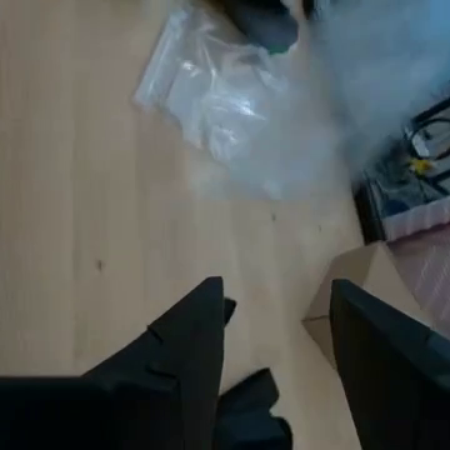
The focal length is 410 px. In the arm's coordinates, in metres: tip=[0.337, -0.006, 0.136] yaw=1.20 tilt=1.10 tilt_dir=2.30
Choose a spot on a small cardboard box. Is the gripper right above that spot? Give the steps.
Small cardboard box: at (364, 266)
Where the gripper would land: (64, 377)
Offset right in the image ≈ 0.224 m
Offset up in the image ≈ 0.118 m
Image right, in the arm's axes = (cos(yaw), sin(yaw)) = (cos(1.20), sin(1.20)) = (0.362, 0.932)
Image up, in the arm's axes = (-sin(yaw), cos(yaw)) = (-0.932, 0.362)
Move = offset right * image right + offset up * image up = 0.224 * (0.362, 0.932) + 0.118 * (-0.932, 0.362) = (-0.029, 0.251) m
New position = tip + move = (0.337, -0.006) + (-0.029, 0.251) = (0.308, 0.245) m
Distance to move = sqrt((-0.029)^2 + 0.251^2) = 0.253 m
Lined up (within 0.02 m)? 0.253 >= 0.02, so no
